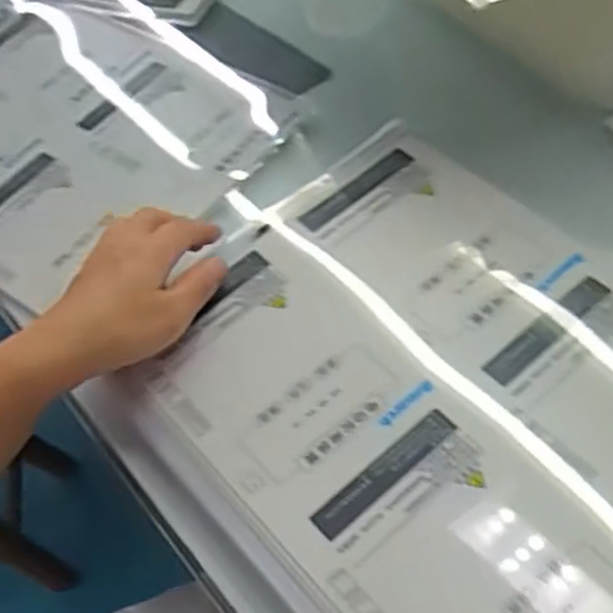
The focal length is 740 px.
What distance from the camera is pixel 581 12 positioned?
0.475m

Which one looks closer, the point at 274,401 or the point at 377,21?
the point at 274,401

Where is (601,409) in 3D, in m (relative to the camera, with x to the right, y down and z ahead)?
(0.168, 0.058, 0.402)

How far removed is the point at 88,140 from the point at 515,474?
51.5 cm

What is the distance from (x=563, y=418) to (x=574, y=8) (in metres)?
0.256

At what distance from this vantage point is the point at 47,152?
725 mm

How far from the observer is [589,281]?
456mm

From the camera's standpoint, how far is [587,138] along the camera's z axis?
0.594m

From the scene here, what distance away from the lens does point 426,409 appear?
0.425 m

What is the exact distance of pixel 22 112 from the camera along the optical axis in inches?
31.36

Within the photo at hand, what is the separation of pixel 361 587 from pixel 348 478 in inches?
2.58

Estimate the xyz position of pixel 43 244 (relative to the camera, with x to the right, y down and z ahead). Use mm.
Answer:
(-205, -45, 628)

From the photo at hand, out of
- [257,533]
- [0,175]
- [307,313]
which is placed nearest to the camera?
[257,533]

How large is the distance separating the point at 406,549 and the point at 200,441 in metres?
0.144

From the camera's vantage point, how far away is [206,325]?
508mm

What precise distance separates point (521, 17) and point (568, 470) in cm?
27.9

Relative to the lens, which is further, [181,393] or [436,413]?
[181,393]

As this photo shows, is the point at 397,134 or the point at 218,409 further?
the point at 397,134

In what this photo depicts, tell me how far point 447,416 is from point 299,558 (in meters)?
0.115

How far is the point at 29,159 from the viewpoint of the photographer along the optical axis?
28.27 inches

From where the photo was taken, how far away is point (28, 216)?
2.184 feet

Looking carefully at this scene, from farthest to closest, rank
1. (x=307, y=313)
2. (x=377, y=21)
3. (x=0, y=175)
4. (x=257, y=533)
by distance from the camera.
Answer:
(x=377, y=21) > (x=0, y=175) > (x=307, y=313) > (x=257, y=533)

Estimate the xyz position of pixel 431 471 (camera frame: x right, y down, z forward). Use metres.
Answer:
(0.070, 0.092, 0.402)
